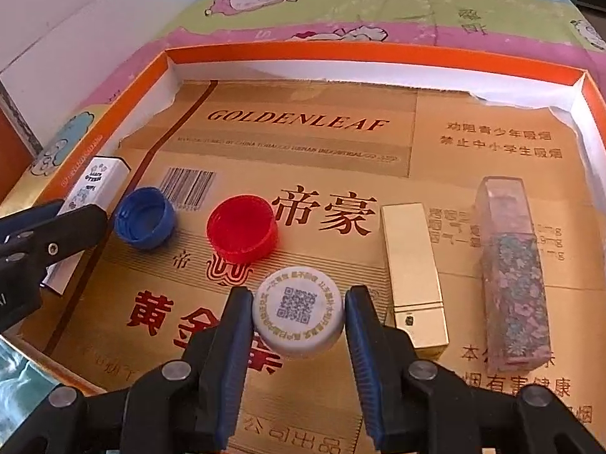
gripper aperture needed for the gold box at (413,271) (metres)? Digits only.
0.018
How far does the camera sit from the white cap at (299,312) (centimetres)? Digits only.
11.3
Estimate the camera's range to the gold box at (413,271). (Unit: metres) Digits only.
0.131
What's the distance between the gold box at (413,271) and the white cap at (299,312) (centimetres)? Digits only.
4.5
